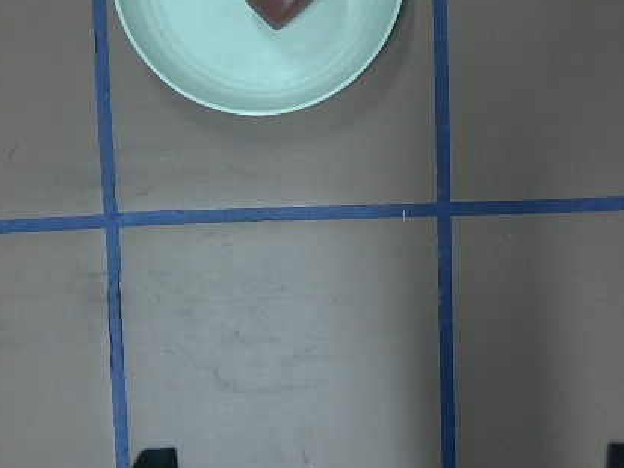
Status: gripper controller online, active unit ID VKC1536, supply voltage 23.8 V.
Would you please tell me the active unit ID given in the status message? The active unit ID is VKC1536.
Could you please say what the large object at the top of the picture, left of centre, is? It is a pale mint-green plate or shallow dish.
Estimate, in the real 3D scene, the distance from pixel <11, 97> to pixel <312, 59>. approximately 22.1cm
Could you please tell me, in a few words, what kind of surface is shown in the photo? A grey surface with blue tape lines
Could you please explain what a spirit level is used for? A spirit level is used to check whether a surface is perfectly horizontal or vertical.
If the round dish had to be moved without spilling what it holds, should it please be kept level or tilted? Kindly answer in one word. Level
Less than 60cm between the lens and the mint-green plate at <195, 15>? yes
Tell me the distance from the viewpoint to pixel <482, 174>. approximately 49.6cm
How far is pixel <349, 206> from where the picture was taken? approximately 50.5cm
